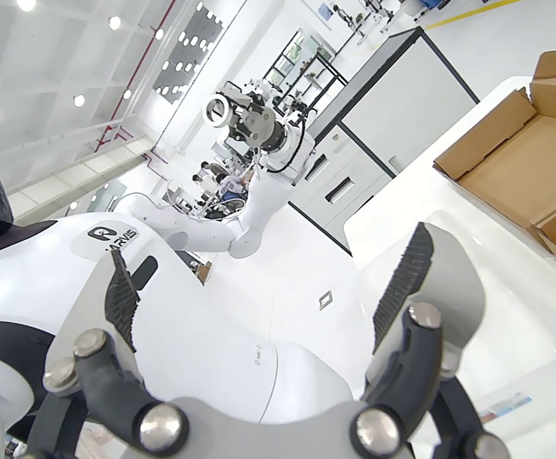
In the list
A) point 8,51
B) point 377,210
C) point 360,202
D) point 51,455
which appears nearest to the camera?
point 51,455

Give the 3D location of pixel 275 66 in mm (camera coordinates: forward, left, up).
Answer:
(5552, 116, 3117)

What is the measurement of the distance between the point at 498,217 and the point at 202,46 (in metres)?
6.658

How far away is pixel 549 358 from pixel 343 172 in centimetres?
86.1

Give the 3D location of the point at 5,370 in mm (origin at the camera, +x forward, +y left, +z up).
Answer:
(277, 287, -148)

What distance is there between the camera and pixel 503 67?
6.721 feet

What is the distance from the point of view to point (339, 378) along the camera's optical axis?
547mm

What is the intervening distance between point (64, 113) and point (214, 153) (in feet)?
9.166

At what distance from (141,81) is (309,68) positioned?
11.619ft

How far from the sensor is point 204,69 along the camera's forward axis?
5.785m

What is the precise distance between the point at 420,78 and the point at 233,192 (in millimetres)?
3115

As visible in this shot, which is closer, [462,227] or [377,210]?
[462,227]

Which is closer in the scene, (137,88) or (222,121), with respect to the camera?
(222,121)

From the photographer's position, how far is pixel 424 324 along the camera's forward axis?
0.233 feet

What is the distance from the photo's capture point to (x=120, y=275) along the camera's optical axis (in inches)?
4.25

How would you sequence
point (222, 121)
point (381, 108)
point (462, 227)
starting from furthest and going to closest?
point (381, 108) → point (462, 227) → point (222, 121)

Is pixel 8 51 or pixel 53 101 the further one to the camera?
pixel 53 101

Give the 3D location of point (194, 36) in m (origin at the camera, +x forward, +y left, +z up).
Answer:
(5.660, 1.712, 3.818)

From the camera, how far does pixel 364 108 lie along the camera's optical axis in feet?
3.220

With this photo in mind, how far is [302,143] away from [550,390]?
546 millimetres

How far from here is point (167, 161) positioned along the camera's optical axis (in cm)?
625.8

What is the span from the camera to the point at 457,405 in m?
0.072

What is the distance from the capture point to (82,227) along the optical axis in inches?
15.13
